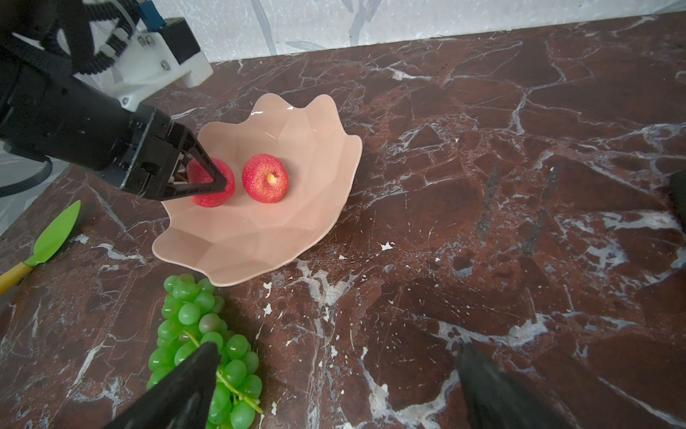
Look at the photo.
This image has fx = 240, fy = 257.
- For a person standing opposite the camera and facing it, which side of the marble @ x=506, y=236 is the apple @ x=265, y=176 on from their point of view, left or right?
A) right B) left
- A
- Is the marble's center x pixel coordinate greater than the apple's?
A) no B) yes
- B
